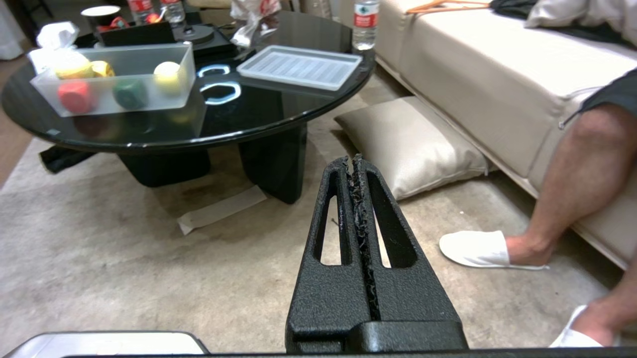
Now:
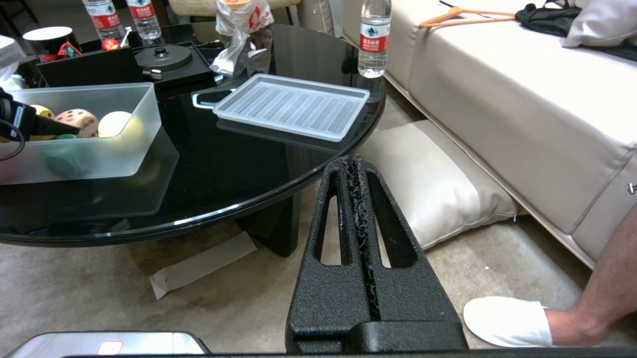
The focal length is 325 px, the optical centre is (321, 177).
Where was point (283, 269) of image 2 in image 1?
[290, 213]
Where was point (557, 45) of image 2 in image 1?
[520, 26]
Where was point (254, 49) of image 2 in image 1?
[265, 29]
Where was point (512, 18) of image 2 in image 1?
[486, 6]
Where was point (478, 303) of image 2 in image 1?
[452, 235]
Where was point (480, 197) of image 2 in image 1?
[457, 154]
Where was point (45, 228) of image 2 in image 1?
[122, 140]
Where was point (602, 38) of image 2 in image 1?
[554, 19]
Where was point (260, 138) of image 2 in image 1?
[275, 88]
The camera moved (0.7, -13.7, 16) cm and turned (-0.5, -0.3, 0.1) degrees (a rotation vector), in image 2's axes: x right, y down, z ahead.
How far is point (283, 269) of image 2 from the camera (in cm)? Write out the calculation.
Match in image 1: (290, 213)
Lens distortion: small
With the camera's turn undone = (290, 213) rotated by (0.5, 0.3, -0.1) degrees = (292, 210)
Parallax in y = 210 - 269 = -59 px
Pixels from centre = 210 - 177 = 33 px
Depth = (focal length * move down - pixels from centre * move ahead) / parallax = (325 * (-13.7) - 33 * 16) / (-59) = (-4452.5 - 528) / (-59) = -4980.5 / (-59) = 84.4 cm
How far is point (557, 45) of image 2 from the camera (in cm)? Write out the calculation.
Match in image 1: (520, 26)
Lens distortion: small
With the camera's turn undone = (520, 26) rotated by (0.5, 0.3, -0.1) degrees = (523, 22)
Parallax in x = 523 - 557 = -34 px
Pixels from centre = 523 - 321 = 202 px
Depth = (focal length * move right - pixels from centre * move ahead) / parallax = (325 * 0.7 - 202 * 16) / (-34) = (227.5 - 3232) / (-34) = -3004.5 / (-34) = 88.4 cm
